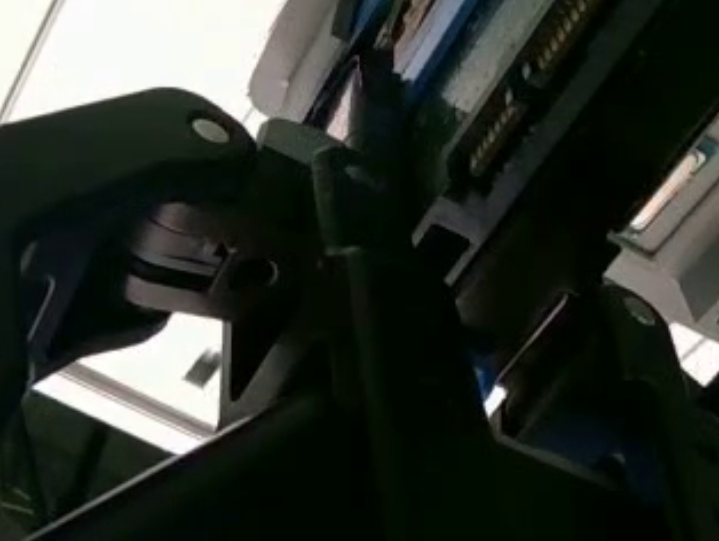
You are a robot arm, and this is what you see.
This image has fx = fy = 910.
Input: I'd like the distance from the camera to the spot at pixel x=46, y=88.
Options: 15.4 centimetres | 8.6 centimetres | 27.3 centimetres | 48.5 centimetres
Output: 27.3 centimetres
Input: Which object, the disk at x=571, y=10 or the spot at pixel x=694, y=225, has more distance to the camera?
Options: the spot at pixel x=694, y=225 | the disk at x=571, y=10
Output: the spot at pixel x=694, y=225
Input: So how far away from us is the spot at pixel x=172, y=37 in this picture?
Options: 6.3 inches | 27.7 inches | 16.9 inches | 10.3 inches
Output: 10.3 inches
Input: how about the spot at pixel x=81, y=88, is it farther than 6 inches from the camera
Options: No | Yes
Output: Yes
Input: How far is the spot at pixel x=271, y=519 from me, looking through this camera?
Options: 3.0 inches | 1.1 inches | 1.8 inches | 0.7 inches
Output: 3.0 inches
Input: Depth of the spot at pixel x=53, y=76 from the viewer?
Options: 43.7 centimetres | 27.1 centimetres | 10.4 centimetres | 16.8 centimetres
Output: 27.1 centimetres
